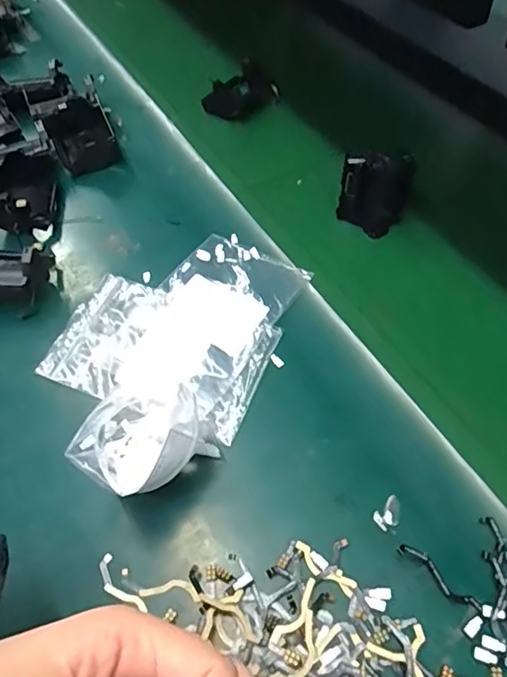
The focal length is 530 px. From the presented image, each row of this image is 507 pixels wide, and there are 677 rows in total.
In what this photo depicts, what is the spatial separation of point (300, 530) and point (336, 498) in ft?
0.10

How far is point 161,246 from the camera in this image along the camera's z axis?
1.439ft

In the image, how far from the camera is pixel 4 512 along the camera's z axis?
0.32 m

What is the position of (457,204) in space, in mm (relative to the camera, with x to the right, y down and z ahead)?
(263, -172, 675)

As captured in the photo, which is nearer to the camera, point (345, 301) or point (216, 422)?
point (216, 422)

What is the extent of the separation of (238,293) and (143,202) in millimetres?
151

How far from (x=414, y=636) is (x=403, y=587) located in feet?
0.08

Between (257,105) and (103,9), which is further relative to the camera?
(103,9)

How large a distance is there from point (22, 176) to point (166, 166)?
0.445ft

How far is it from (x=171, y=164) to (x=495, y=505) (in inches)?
15.39

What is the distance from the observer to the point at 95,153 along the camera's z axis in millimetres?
499

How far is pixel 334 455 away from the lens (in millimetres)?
332

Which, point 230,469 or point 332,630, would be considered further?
point 230,469

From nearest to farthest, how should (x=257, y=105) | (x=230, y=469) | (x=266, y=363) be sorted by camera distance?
1. (x=230, y=469)
2. (x=266, y=363)
3. (x=257, y=105)

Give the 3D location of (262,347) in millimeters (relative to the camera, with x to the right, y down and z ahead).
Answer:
(7, 7, 373)

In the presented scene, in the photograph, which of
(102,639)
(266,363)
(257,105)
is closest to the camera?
(102,639)

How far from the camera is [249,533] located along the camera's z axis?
0.30 meters

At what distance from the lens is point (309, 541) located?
0.973 feet

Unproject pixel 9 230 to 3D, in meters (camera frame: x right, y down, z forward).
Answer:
(-0.214, -0.095, 0.460)

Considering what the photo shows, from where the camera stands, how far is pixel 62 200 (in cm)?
49.0

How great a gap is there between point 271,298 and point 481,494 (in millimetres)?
191

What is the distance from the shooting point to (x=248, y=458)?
0.33m

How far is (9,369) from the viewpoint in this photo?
1.241 ft
